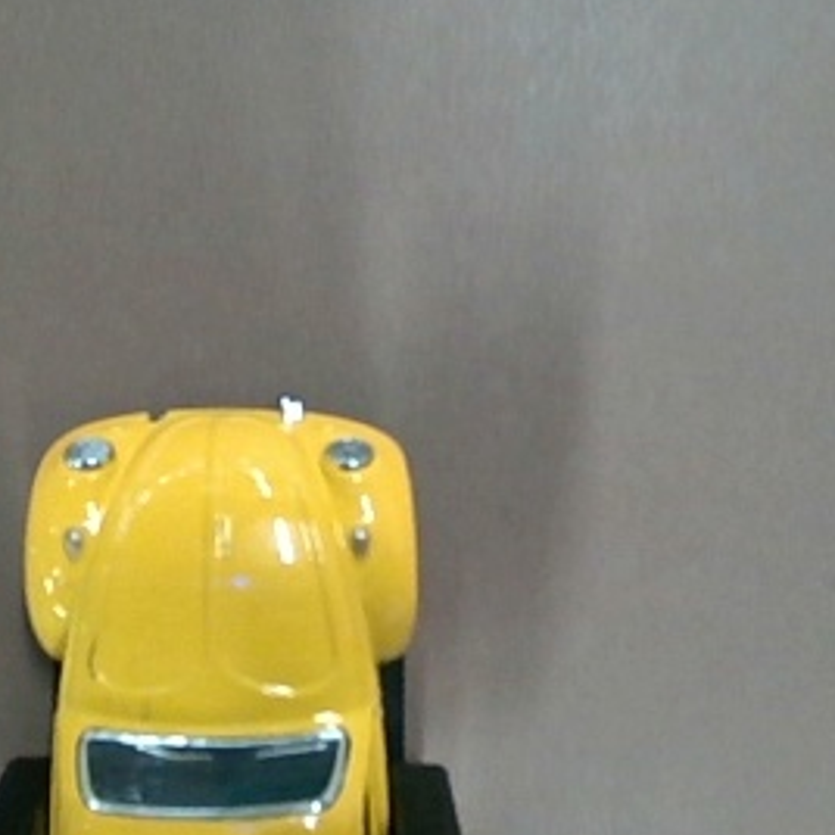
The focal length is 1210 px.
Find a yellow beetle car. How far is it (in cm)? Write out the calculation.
Location: (219, 549)
Opposite edges: (54, 768), (387, 768)
Size in the image = 387 - 54 = 333 px
Real size: about 3.7 cm
Depth = focal length * real size / size in the image = 1210 * 3.7 / 333 = 13.4 cm
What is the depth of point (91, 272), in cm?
15.8
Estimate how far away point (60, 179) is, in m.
0.157
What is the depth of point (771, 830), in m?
0.164
